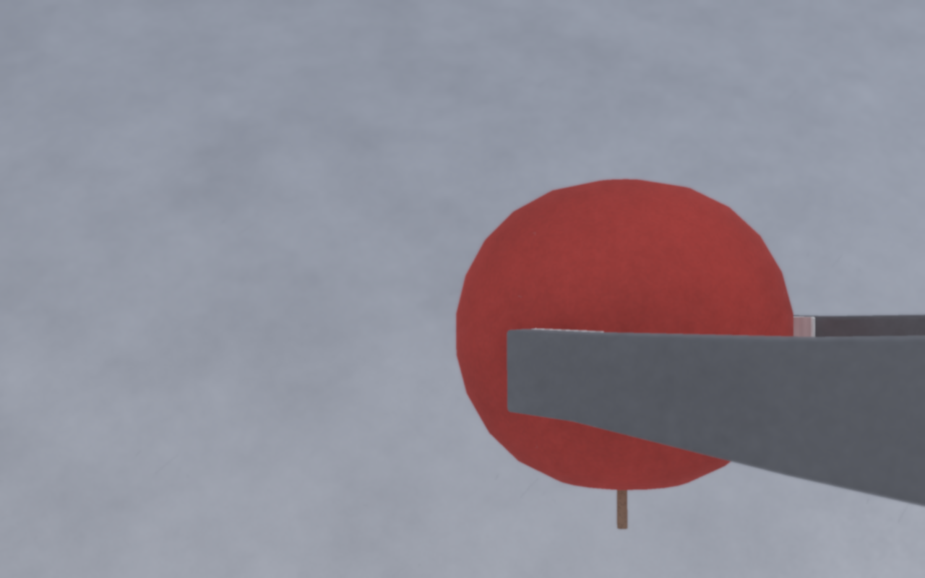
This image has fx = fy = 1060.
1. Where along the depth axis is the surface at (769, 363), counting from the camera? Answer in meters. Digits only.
0.154
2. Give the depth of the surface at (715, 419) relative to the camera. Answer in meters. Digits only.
0.164
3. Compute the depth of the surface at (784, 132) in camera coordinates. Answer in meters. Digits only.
0.742
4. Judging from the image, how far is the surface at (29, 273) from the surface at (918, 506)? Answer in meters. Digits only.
0.505
